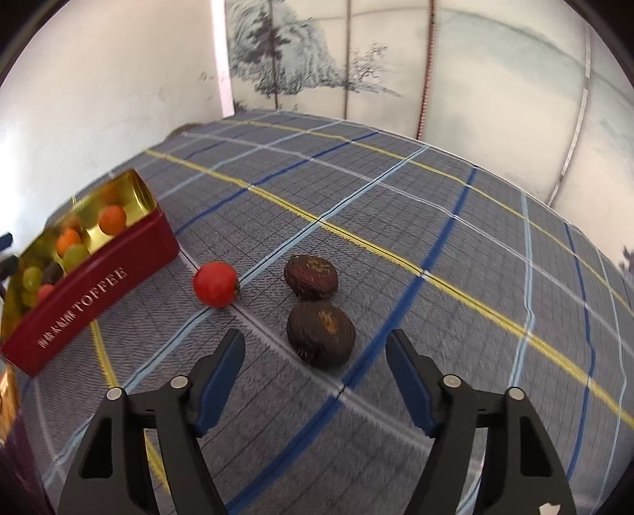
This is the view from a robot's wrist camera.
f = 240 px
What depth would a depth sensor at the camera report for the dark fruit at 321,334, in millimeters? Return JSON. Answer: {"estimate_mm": 118}
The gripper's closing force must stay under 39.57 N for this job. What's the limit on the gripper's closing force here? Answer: Under 39.57 N
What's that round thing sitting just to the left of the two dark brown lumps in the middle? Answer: A red cherry tomato
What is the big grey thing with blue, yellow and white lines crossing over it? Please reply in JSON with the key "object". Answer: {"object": "checked cloth"}
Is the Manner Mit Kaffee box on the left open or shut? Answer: Open
